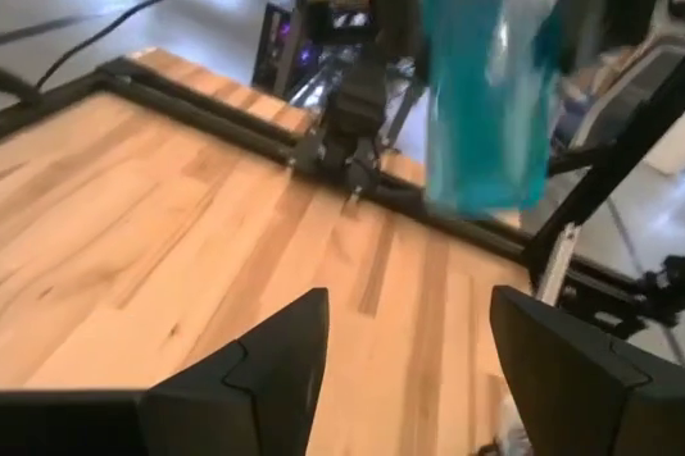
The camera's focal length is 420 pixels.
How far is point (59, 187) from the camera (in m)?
0.470
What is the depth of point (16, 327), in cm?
35.1
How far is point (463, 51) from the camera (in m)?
0.102
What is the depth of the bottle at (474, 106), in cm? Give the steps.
Real size ≈ 3.1 cm
Edge pixels: (430, 106), (548, 106)
Apparent size = 548 - 430 = 118 px
Distance = focal length × real size / apparent size = 420 × 3.1 / 118 = 11.0 cm
